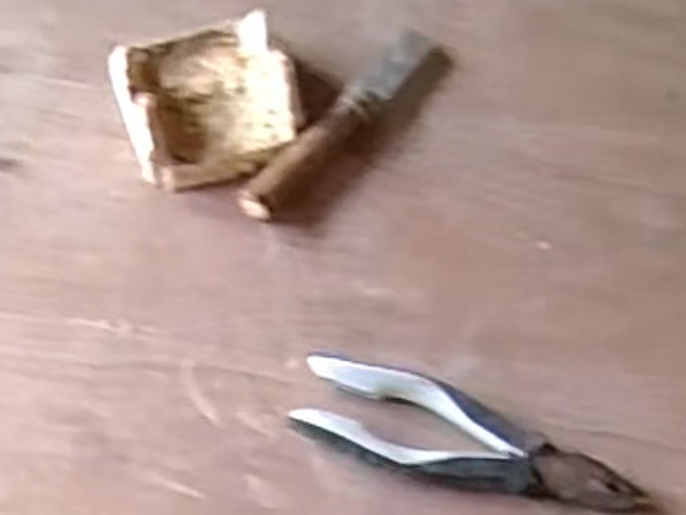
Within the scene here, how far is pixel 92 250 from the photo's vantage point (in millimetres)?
704

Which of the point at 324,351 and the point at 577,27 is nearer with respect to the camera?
the point at 324,351

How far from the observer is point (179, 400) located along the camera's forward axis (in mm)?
665

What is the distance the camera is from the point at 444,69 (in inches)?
30.65

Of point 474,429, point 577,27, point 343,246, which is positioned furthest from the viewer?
point 577,27

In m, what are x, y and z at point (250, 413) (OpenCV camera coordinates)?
(-0.055, 0.092, 0.662)

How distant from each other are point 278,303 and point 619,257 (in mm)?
221

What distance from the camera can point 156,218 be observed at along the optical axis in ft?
2.349

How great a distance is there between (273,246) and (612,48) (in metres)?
0.279

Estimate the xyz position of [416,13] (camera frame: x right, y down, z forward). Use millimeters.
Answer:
(52, -173, 797)

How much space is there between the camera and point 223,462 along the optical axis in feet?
2.135

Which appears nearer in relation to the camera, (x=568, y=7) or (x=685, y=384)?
(x=685, y=384)

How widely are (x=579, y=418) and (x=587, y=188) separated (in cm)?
15.8

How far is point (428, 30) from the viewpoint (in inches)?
31.23

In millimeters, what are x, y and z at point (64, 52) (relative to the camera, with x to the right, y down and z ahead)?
(-191, -141, 757)

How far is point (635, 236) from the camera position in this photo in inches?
28.83

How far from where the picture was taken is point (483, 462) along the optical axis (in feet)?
2.117

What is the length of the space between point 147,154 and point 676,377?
35.8 cm

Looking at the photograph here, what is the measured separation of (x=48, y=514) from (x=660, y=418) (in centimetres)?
36.0

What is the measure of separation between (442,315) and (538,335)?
0.059 meters

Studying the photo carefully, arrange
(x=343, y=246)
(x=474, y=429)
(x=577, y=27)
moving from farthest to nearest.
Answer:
(x=577, y=27), (x=343, y=246), (x=474, y=429)

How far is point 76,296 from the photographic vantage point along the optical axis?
69.1cm

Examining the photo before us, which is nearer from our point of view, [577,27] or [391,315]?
[391,315]
